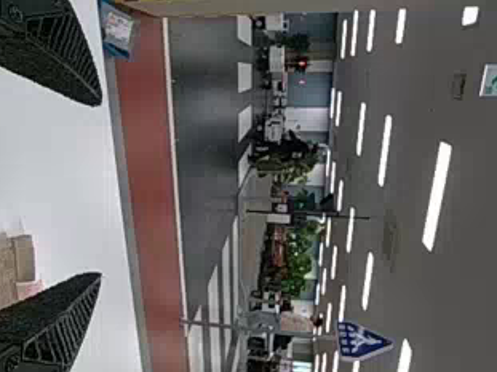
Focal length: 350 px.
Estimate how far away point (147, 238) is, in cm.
271.5
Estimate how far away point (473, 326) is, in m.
3.040
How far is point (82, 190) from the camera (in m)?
0.400
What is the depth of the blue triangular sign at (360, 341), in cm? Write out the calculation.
Actual size ~ 50.0 cm
Endpoints: (337, 341), (392, 341)
Size in pixels = 392 - 337 = 55 px
Distance = focal length * actual size / size in pixels = 350 * 50.0 / 55 = 318.2 cm
